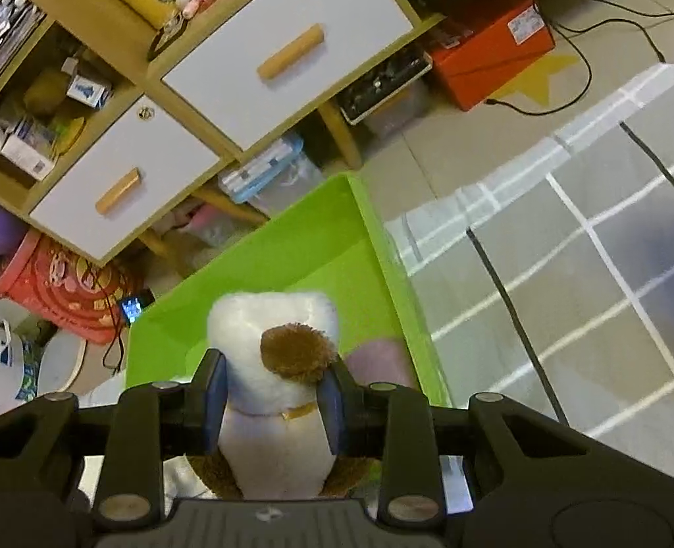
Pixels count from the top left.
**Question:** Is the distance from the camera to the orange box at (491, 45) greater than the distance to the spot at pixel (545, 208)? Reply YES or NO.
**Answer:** YES.

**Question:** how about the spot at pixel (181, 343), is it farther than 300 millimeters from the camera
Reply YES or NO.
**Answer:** YES.

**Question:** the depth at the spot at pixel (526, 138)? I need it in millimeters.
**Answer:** 754 millimeters.

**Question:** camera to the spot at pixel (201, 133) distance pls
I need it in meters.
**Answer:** 0.79 meters.

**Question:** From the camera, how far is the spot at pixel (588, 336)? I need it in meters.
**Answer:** 0.26 meters.

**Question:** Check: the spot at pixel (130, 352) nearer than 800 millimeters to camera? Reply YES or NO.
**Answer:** YES.

